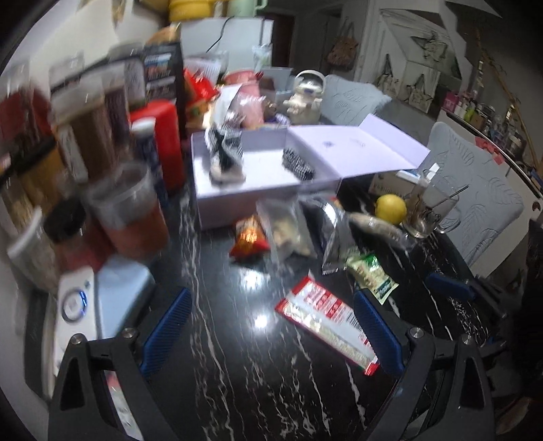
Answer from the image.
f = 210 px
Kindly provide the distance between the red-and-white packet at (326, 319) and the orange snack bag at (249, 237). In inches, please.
5.1
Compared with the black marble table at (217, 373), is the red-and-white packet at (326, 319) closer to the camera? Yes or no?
No.
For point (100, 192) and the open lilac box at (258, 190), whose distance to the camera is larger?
open lilac box at (258, 190)
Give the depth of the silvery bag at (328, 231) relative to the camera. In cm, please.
26.6
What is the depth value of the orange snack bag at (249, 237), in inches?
9.7
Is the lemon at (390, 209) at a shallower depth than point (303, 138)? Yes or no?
Yes.
